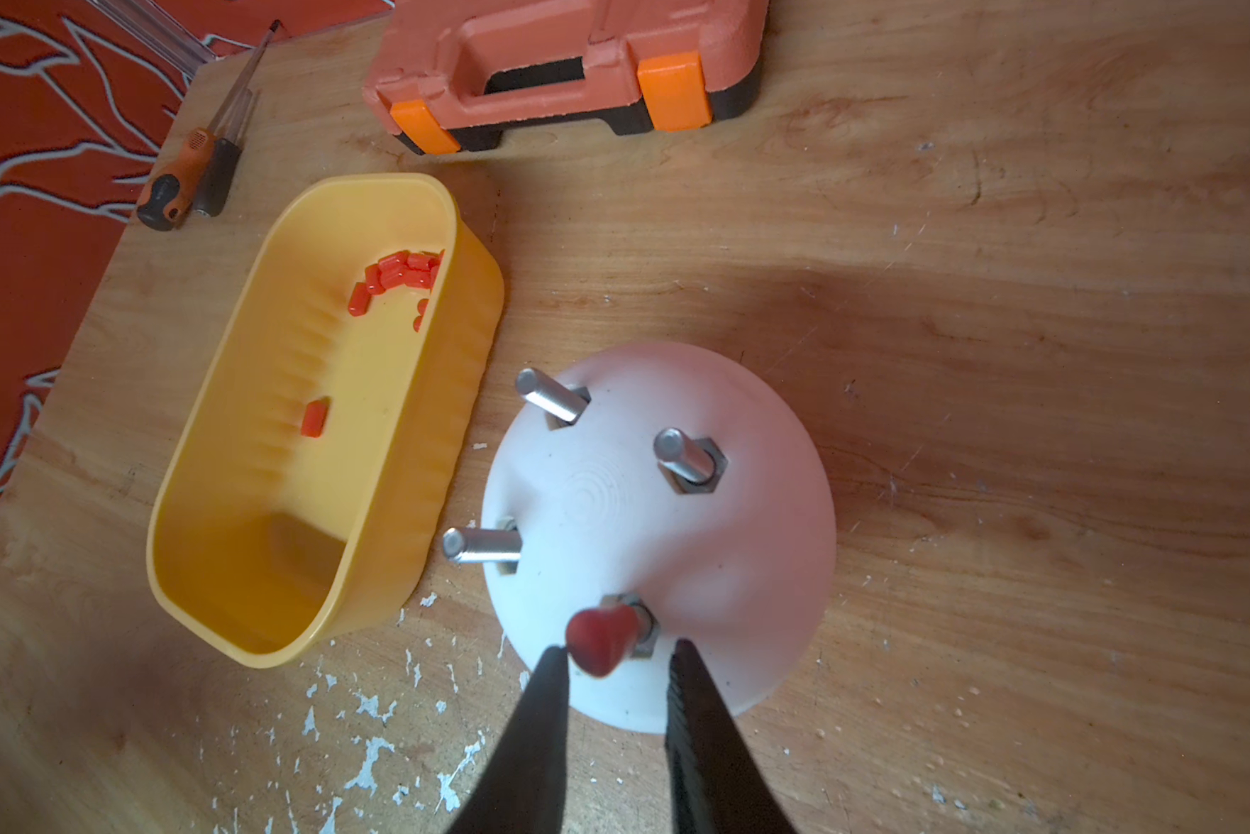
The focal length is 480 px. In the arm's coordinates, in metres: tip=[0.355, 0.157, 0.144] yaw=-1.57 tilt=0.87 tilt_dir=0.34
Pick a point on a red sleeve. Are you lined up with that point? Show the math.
Red sleeve: at (601, 637)
Spot straight below the gripper: (639, 662)
Offset right in the image ≈ 0.001 m
Offset up in the image ≈ 0.007 m
Image right, in the arm's axes = (cos(yaw), sin(yaw)) = (cos(-1.57), sin(-1.57)) = (0.001, -1.000)
Image up, in the arm's axes = (-sin(yaw), cos(yaw)) = (1.000, 0.001)
Move = offset right · image right + offset up · image up = 0.001 · (0.001, -1.000) + 0.007 · (1.000, 0.001) = (0.007, -0.001) m
New position = tip + move = (0.355, 0.157) + (0.007, -0.001) = (0.362, 0.156) m
Length of the move = √(0.007² + (-0.001)²) = 0.007 m
Lined up (within 0.02 m)? 0.007 < 0.02, so yes
